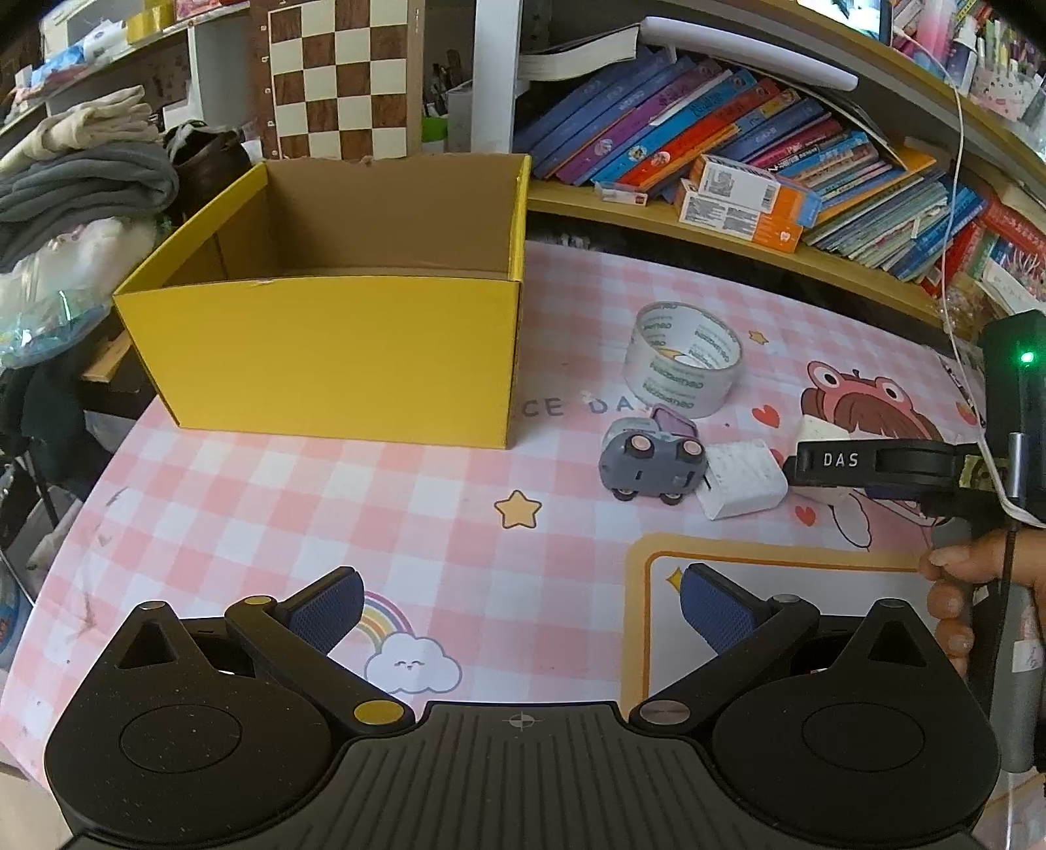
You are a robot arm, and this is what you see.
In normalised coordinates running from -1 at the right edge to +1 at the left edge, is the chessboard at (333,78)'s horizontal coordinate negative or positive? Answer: positive
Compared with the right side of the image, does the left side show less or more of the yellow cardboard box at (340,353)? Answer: more
